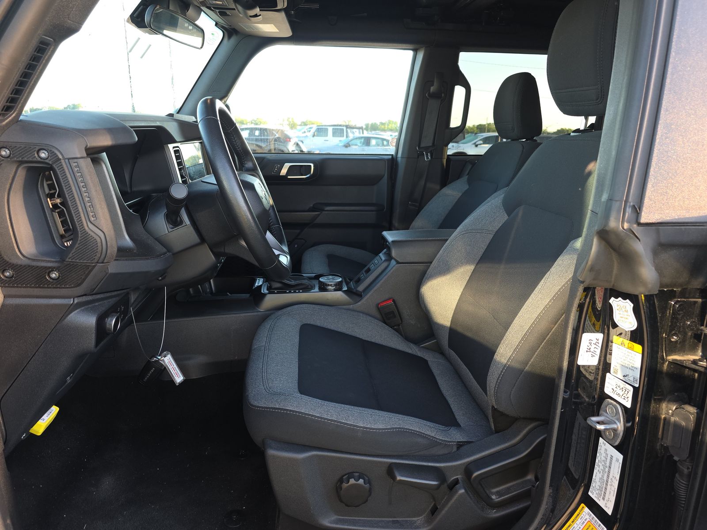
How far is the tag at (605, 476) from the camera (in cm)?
67.4
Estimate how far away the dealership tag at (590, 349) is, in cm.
65.8
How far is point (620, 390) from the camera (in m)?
0.642
